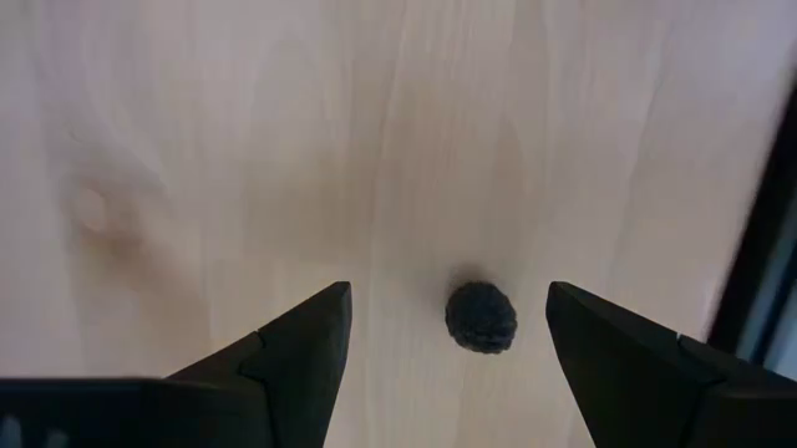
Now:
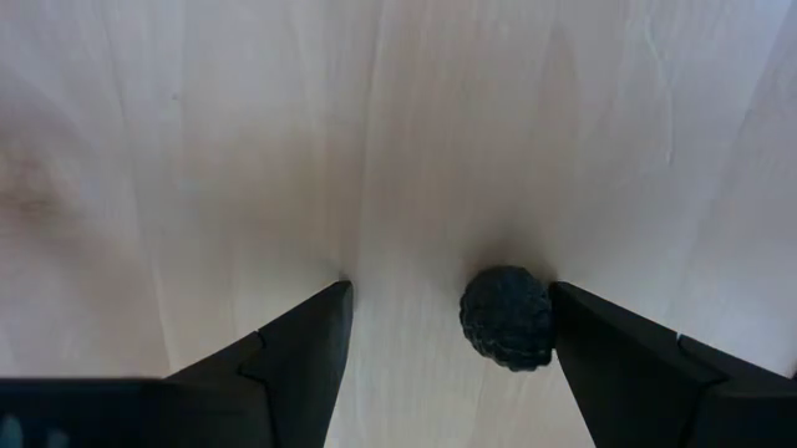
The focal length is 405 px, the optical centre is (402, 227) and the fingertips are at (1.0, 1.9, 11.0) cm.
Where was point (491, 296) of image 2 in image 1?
[467, 303]
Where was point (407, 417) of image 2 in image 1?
[407, 408]
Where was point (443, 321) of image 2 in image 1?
[433, 325]
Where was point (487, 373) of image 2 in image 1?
[467, 364]
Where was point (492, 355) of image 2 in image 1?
[470, 346]
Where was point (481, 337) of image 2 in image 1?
[461, 332]
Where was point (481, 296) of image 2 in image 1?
[460, 303]
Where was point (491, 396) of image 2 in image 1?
[471, 386]
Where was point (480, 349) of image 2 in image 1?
[460, 341]
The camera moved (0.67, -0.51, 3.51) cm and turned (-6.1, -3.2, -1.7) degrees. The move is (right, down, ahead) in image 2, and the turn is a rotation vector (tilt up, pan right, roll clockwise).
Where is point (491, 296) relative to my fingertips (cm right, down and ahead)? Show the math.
Match in image 1: (467, 303)
Lens distortion: small
With the camera's turn undone = (467, 303) rotated by (6.1, 3.2, 1.7) degrees = (488, 262)
Disparity in y = 262 − 296 = -34 px
Pixels from centre = 262 − 227 = 35 px
Depth = (focal length × move down − pixels from centre × move ahead) ÷ disparity = (405 × (-0.51) − 35 × 3.51) ÷ (-34) = (-206.55 − 122.85) ÷ (-34) = -329.4 ÷ (-34) = 9.7 cm
Right of the camera = (x − centre x) × depth ÷ focal length = (491 − 402) × 9.7 ÷ 405 = 2.1 cm
Down from the camera = (y − centre y) × depth ÷ focal length = (296 − 227) × 9.7 ÷ 405 = 1.7 cm
From the fingertips = (right, down, depth) − fingertips = (2.1, 1.7, 9.7) − (1.0, 1.9, 11.0) = (1.1, -0.2, -1.3) cm
Between the fingers? yes
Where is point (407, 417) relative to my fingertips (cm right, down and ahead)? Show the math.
Match in image 1: (407, 408)
Lens distortion: small
With the camera's turn undone = (407, 408) rotated by (6.1, 3.2, 1.7) degrees = (424, 359)
Disparity in y = 359 − 417 = -58 px
Pixels from centre = 359 − 227 = 132 px
Depth = (focal length × move down − pixels from centre × move ahead) ÷ disparity = (405 × (-0.51) − 132 × 3.51) ÷ (-58) = (-206.55 − 463.32) ÷ (-58) = -669.87 ÷ (-58) = 11.5 cm
Right of the camera = (x − centre x) × depth ÷ focal length = (407 − 402) × 11.5 ÷ 405 = 0.1 cm
Down from the camera = (y − centre y) × depth ÷ focal length = (417 − 227) × 11.5 ÷ 405 = 5.4 cm
From the fingertips = (right, down, depth) − fingertips = (0.1, 5.4, 11.5) − (1.0, 1.9, 11.0) = (-0.9, 3.5, 0.5) cm
Between the fingers? no
